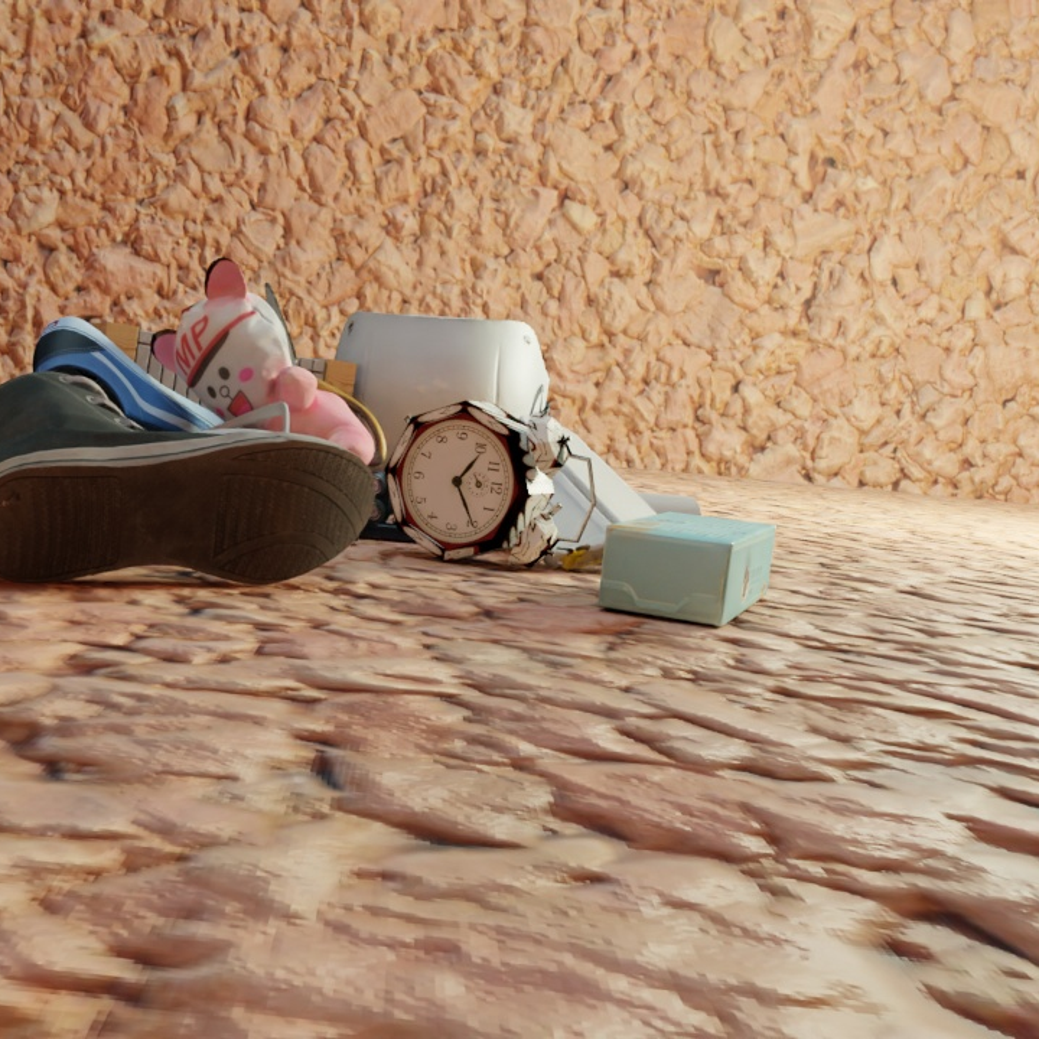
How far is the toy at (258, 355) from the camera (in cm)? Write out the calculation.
Edge pixels: (204, 281), (377, 456)
Real size ≈ 21.2 cm
Size in the image = √((377 - 204)² + (456 - 281)²) = 246 px
Focal length ≈ 1320 px
Depth = focal length · real size / size in the image = 1320 · 21.2 / 246 = 113.8 cm
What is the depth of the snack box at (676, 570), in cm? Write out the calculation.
Edge pixels: (601, 557), (769, 581)
Real size ≈ 10.6 cm
Size in the image = √((769 - 601)² + (581 - 557)²) = 170 px
Depth = focal length · real size / size in the image = 1320 · 10.6 / 170 = 82.3 cm
